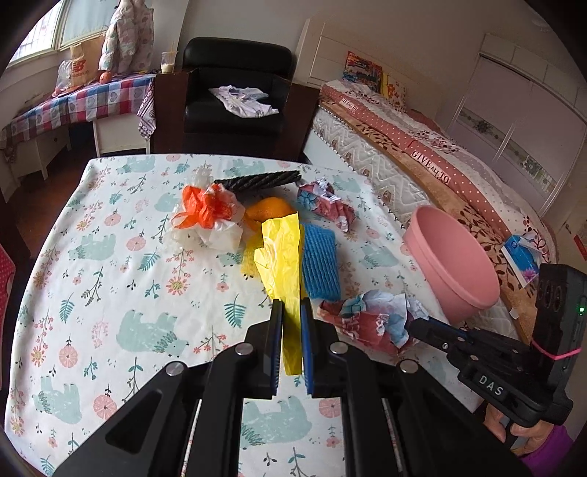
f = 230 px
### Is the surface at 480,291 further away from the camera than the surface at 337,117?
Nope.

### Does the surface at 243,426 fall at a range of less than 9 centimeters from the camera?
Nope.

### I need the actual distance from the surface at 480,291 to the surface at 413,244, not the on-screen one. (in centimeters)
The straight-line distance between the surface at 480,291 and the surface at 413,244 is 20.5 centimeters.

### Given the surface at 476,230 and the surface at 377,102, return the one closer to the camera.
Between the surface at 476,230 and the surface at 377,102, the one more in the foreground is the surface at 476,230.

